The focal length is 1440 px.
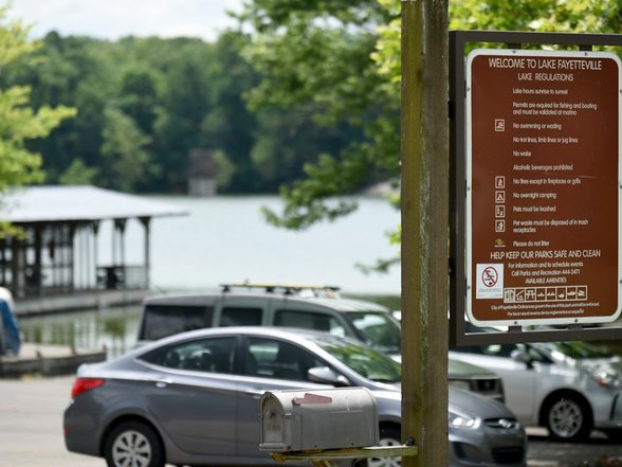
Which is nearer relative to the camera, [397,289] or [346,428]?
[346,428]

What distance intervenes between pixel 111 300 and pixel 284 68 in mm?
27976

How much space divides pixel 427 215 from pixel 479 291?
21.1 inches

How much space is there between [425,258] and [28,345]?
3411cm

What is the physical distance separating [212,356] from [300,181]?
24.0 meters

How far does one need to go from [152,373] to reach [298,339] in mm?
1520

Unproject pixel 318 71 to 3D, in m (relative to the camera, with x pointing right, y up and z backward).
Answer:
(0.19, 3.94, -35.14)

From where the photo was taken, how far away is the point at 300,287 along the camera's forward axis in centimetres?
1912

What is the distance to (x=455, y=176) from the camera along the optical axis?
7.68 metres

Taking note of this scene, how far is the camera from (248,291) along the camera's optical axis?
1910 centimetres

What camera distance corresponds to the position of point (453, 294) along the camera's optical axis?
769 cm

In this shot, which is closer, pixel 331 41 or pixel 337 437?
pixel 337 437

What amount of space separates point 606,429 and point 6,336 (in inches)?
837

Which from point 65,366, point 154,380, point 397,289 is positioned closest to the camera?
point 154,380

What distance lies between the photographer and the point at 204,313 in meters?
19.0

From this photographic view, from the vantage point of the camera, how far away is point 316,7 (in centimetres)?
3564

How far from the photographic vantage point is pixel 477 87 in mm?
7772

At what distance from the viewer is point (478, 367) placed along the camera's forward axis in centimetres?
1816

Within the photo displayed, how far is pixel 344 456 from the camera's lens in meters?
7.54

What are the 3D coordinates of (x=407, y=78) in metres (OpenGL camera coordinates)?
(0.51, 0.82, -7.63)

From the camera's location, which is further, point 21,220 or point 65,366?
point 21,220

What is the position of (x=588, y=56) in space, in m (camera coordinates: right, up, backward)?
(1.55, 0.99, -8.09)

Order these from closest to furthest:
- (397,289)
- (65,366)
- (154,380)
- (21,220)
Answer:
(154,380) < (65,366) < (21,220) < (397,289)
